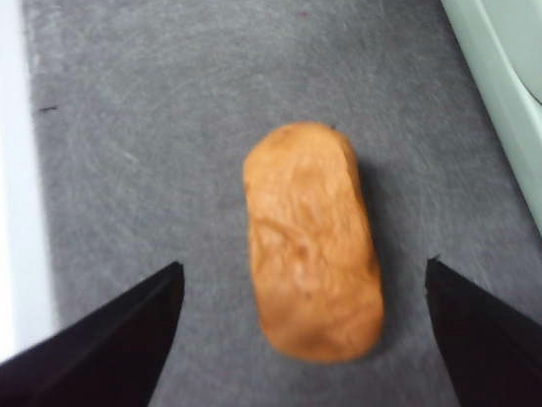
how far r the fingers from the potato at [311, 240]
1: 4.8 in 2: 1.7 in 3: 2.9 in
2
